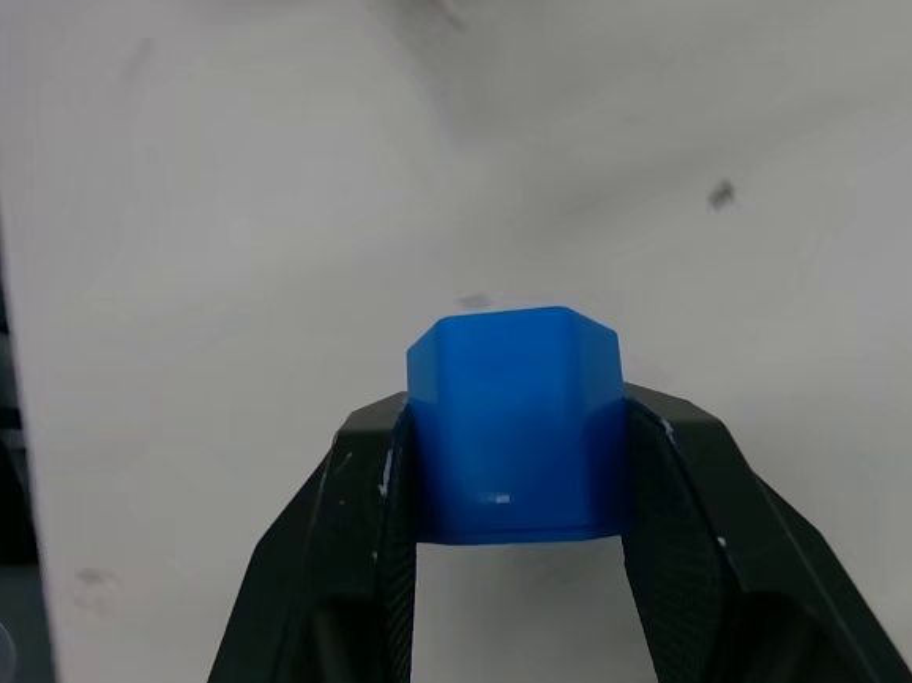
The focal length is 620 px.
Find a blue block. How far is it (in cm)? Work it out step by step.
Location: (513, 390)
Endpoints: (510, 312), (526, 540)
Apparent span = sqrt((526 - 510)**2 + (540 - 312)**2) = 229 px
Actual span ~ 2.8 cm
Depth = focal length * actual span / apparent span = 620 * 2.8 / 229 = 7.6 cm
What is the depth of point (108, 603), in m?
0.122
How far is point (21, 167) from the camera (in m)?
0.160
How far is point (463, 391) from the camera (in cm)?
7.9
